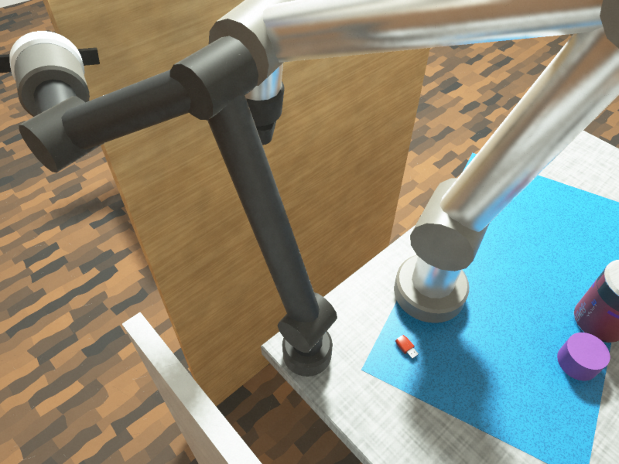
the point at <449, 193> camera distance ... 61 cm
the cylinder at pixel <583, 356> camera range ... 68 cm
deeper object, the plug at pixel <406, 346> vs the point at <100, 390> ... the point at <100, 390>
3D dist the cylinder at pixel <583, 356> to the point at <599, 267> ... 21 cm
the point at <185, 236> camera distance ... 102 cm
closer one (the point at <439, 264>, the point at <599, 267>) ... the point at <439, 264>
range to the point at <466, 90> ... 274 cm
